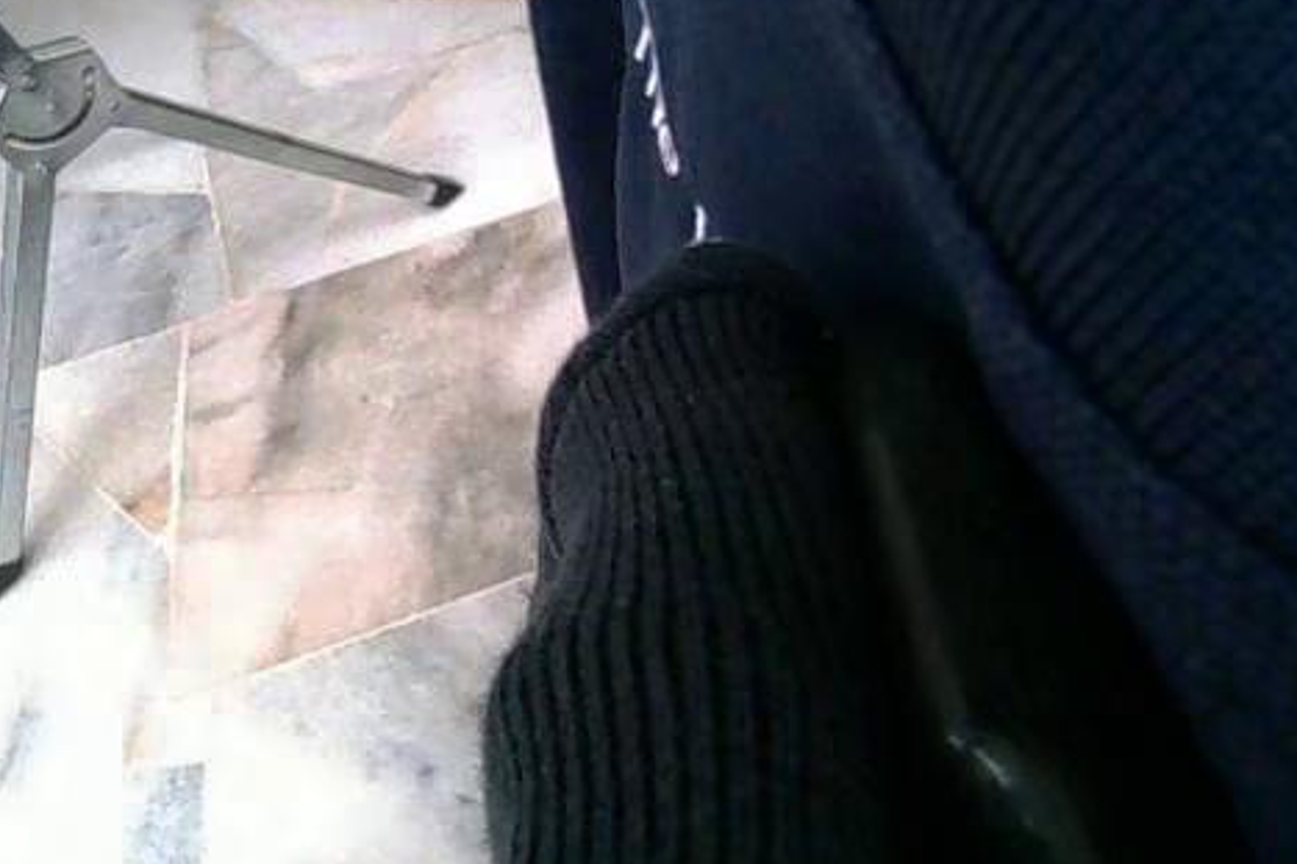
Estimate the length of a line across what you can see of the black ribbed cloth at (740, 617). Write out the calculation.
Real size ≈ 2.0 cm
Edges: (526, 633), (883, 607)
Size in the image = √((883 - 526)² + (633 - 607)²) = 358 px
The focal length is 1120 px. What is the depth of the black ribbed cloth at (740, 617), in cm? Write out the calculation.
Depth = focal length · real size / size in the image = 1120 · 2.0 / 358 = 6.3 cm
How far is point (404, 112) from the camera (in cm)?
102.8
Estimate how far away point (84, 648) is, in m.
0.779
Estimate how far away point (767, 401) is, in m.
0.067
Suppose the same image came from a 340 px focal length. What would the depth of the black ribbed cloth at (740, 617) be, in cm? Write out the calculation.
Depth = focal length · real size / size in the image = 340 · 2.0 / 358 = 1.9 cm
